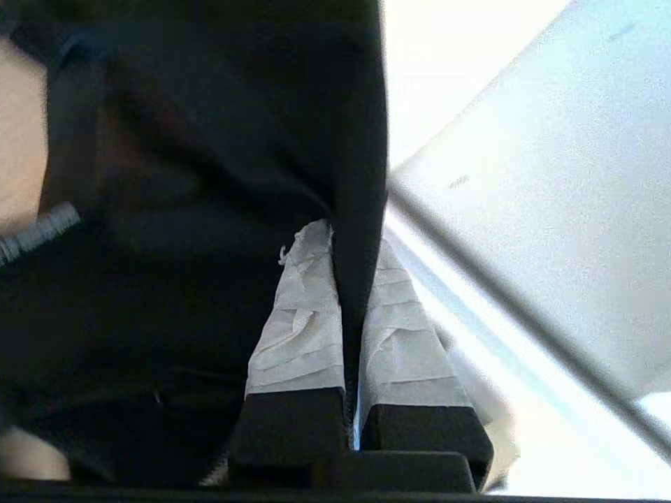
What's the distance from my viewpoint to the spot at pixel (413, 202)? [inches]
29.1
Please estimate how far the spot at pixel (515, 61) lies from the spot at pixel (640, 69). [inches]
6.8
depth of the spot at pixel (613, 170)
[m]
0.659
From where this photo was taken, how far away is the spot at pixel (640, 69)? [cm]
69.8
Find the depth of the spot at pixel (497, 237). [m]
0.672
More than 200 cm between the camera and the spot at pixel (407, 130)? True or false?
false
